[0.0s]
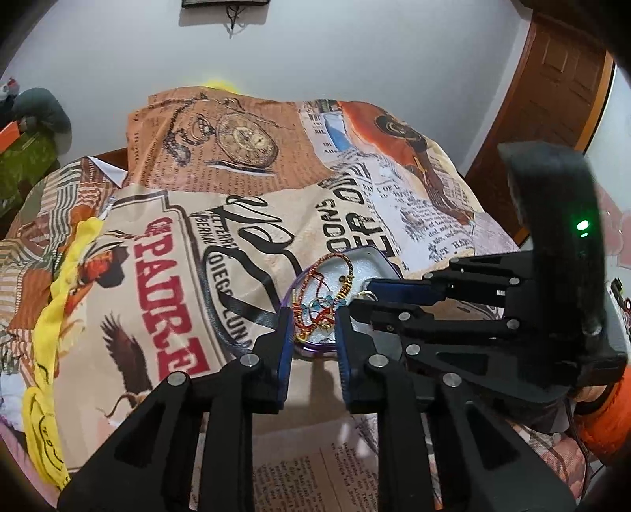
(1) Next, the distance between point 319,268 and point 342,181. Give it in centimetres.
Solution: 16.6cm
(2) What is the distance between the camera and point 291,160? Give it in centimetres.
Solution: 45.0cm
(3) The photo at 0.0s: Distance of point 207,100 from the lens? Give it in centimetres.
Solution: 36.3cm
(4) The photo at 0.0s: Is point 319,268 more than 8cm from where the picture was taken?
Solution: yes
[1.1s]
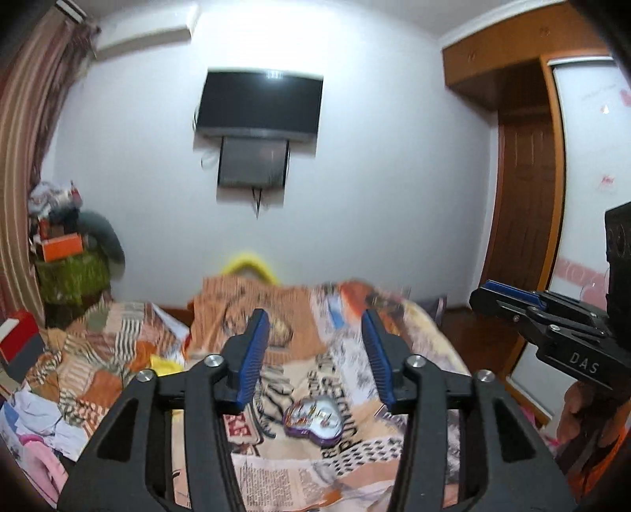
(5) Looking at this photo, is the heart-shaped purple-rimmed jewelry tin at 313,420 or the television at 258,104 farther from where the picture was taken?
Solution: the television
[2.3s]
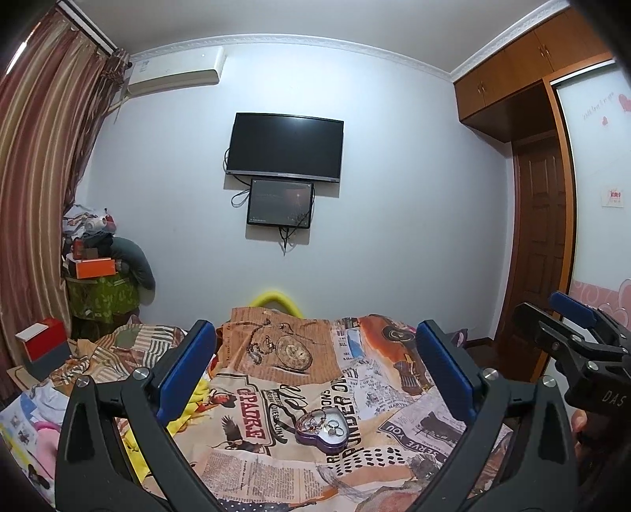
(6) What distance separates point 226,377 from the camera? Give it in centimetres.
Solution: 56.1cm
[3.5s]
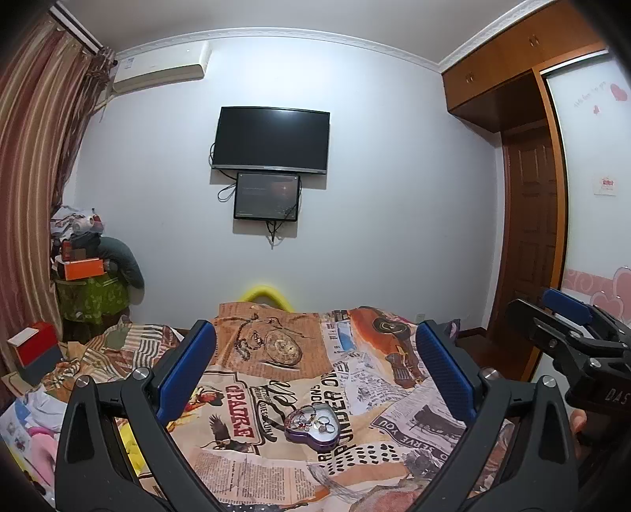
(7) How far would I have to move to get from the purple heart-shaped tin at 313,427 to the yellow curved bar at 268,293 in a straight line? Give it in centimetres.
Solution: 123.1cm
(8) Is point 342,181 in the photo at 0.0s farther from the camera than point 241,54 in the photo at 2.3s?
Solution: no
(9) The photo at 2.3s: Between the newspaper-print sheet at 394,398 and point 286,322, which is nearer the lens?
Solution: the newspaper-print sheet at 394,398
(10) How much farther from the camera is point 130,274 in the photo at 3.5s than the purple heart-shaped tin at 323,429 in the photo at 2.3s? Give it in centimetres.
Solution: 90.6cm
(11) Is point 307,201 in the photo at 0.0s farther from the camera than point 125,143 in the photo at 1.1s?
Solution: no
